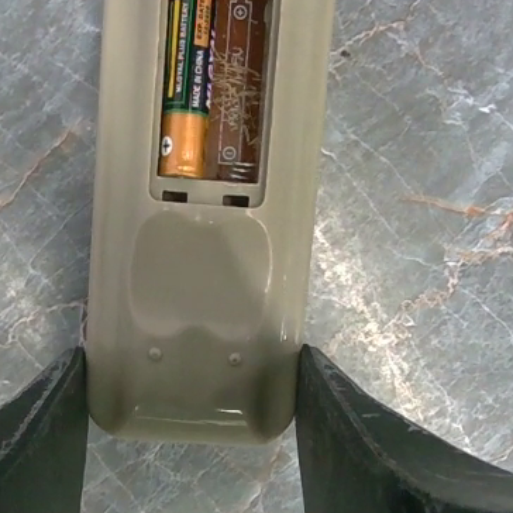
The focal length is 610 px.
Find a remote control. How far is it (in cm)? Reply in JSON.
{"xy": [195, 302], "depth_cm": 13.2}
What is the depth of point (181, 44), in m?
0.128
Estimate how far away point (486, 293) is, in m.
0.158
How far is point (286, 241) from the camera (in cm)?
13.2
